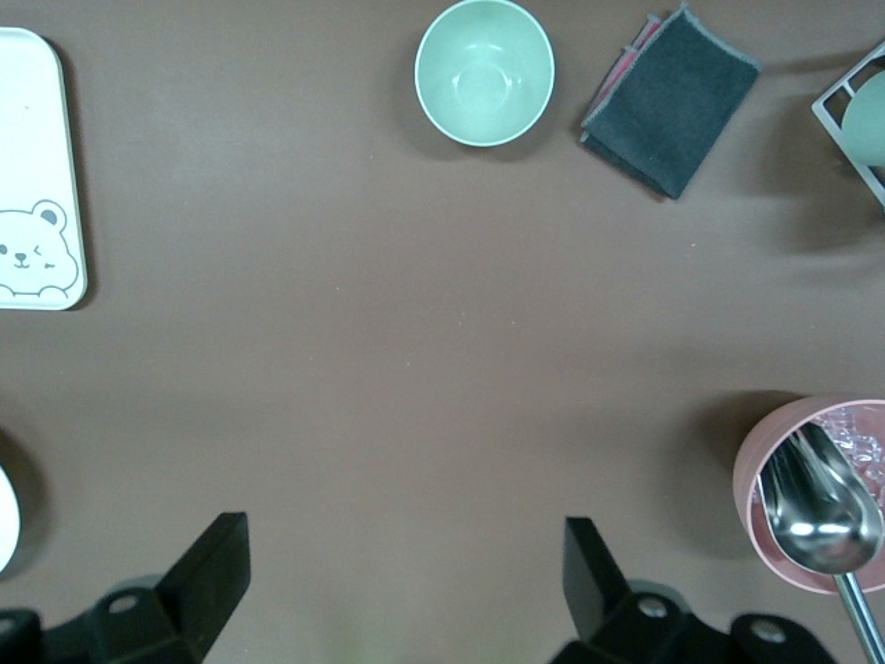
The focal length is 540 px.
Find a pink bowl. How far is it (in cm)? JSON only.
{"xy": [791, 415], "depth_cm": 49.2}
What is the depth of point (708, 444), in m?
0.570
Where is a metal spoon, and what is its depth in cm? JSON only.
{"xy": [824, 518], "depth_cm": 51.4}
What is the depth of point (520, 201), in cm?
52.5
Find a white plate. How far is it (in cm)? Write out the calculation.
Position in the image: (42, 238)
Endpoints: (42, 40), (42, 309)
Apparent size = 309 − 40 = 269 px
Physical size ≈ 26.0 cm
Distance from the camera = focal length × physical size ÷ apparent size = 540 × 26.0 ÷ 269 = 52.2 cm
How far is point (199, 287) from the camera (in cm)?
55.1
